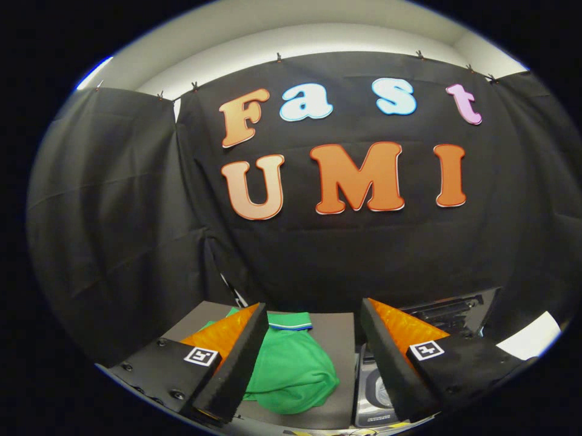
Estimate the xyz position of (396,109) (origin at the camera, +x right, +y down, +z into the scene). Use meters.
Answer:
(0.437, -0.553, 0.653)

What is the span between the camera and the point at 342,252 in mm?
867

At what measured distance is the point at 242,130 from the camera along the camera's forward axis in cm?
87.0

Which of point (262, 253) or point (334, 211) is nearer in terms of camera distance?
point (334, 211)

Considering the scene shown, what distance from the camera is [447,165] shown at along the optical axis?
62.9 cm

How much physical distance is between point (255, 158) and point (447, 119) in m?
0.932

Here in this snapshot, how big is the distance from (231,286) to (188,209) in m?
0.578

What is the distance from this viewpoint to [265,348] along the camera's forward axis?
0.298 m

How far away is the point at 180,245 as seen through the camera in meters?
0.929

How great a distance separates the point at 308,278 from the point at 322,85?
3.599 feet

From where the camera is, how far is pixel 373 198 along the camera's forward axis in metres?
0.764

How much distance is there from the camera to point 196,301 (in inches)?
36.31

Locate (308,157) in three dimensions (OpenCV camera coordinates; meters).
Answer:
(0.068, -0.295, 0.808)

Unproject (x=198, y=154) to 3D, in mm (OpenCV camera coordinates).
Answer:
(-528, -409, 984)

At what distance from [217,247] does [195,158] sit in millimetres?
593

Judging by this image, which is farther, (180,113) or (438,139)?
(180,113)

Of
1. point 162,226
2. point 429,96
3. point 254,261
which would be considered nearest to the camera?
point 429,96

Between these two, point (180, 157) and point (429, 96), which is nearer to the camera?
point (429, 96)

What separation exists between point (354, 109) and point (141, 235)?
1.187 metres

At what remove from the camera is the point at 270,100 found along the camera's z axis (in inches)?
31.66

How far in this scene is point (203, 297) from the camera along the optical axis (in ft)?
3.188

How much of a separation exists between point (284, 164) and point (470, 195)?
2.856 feet

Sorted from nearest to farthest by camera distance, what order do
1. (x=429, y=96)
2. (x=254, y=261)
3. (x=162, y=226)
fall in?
(x=429, y=96)
(x=162, y=226)
(x=254, y=261)
